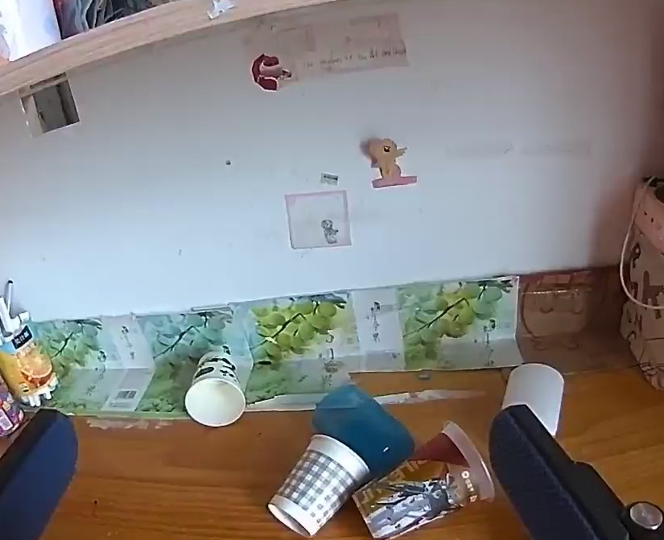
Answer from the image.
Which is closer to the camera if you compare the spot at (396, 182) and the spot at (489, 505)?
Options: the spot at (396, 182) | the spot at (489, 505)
the spot at (489, 505)
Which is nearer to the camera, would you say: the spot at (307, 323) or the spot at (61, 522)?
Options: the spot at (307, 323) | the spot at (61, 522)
the spot at (61, 522)
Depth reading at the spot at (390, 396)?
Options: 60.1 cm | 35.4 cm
60.1 cm
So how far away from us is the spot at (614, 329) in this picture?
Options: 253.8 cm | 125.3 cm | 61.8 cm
61.8 cm
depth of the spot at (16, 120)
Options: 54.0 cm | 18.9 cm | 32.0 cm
54.0 cm
